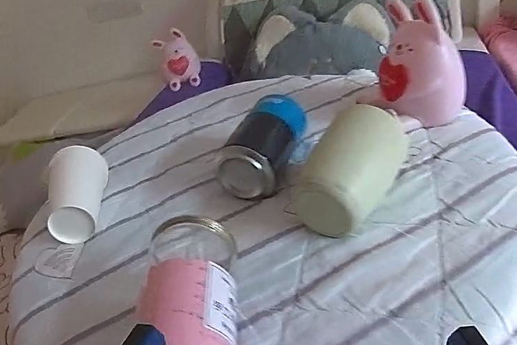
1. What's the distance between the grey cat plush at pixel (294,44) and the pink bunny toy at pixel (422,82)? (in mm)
701 mm
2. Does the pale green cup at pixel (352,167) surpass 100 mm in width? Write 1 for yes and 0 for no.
0
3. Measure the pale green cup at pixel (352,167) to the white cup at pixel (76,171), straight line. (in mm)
285 mm
